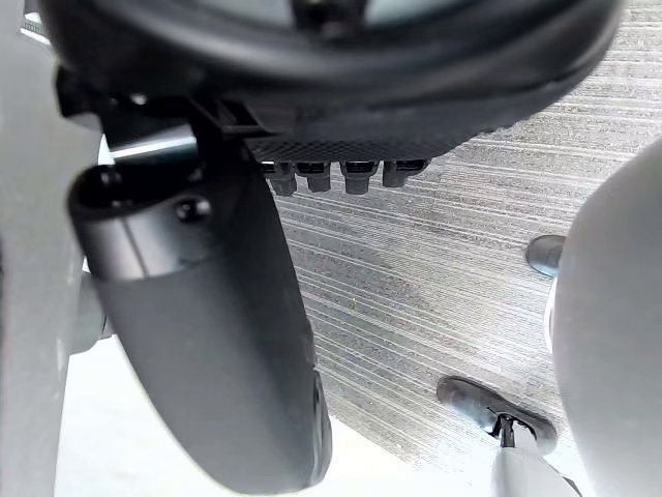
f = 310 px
I'd like the distance from the camera to point [393, 299].
A) 246.4 centimeters
B) 130.2 centimeters
C) 68.7 centimeters
C)
What's the z-distance of point [41, 45] from the camera?
A) 7.2 centimeters
B) 1.9 centimeters
C) 3.7 centimeters
D) 14.0 centimeters
D)
Which has more distance from the camera: point [237, 463] or point [343, 224]?
A) point [343, 224]
B) point [237, 463]
A)
What's the depth to point [58, 346]?
A) 10.9 centimeters
B) 19.3 centimeters
B)
Estimate, in the real 3D scene, the distance from point [393, 299] to point [41, 45].
A) 112.6 centimeters
B) 63.9 centimeters
B)
How far away from the viewer does point [596, 82] sit?
A) 15.5 centimeters
B) 51.2 centimeters
C) 28.2 centimeters
D) 93.2 centimeters
B)
